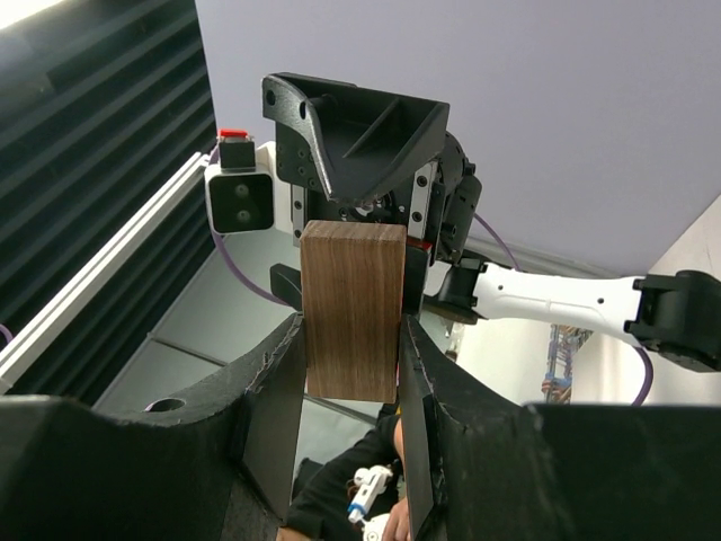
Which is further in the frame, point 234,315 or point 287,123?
point 234,315

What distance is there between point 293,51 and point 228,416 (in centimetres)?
74.4

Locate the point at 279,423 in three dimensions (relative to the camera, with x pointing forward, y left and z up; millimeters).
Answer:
(98, 20, -35)

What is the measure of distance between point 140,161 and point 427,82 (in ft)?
8.340

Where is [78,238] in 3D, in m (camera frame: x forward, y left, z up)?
(2.481, 1.650, 0.168)

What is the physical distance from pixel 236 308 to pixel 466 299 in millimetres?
2910

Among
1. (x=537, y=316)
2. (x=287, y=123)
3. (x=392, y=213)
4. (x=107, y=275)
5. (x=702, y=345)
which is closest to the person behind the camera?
(x=287, y=123)

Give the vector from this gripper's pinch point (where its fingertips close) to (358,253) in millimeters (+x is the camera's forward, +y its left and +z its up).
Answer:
(-24, -2, 23)

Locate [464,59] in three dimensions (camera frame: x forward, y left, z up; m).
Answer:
(0.622, -0.135, 0.295)

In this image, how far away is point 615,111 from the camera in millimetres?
602

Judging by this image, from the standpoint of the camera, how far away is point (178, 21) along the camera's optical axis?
2.617m

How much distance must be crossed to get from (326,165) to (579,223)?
2.304ft

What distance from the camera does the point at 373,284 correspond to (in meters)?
0.129

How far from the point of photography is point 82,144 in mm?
2312

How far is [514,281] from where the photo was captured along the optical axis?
0.533 metres

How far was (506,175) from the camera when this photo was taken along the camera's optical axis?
737 millimetres

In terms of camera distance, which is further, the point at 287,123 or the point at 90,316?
the point at 90,316

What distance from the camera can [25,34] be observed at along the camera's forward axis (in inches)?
72.23

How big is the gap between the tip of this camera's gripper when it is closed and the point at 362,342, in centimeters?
1.3

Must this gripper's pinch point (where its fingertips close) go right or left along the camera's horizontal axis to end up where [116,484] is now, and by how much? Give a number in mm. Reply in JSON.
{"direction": "left", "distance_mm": 19}

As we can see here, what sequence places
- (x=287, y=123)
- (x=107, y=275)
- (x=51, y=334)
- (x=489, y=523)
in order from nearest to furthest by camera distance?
(x=489, y=523) → (x=287, y=123) → (x=51, y=334) → (x=107, y=275)

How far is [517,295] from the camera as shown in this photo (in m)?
0.521

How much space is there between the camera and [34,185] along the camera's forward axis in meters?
2.134

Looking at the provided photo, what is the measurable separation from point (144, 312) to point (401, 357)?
3.477 m

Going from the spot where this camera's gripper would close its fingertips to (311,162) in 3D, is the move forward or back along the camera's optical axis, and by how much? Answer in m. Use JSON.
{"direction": "forward", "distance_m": 0.102}

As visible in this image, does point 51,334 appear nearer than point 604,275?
Yes

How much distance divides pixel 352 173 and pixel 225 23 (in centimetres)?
69.2
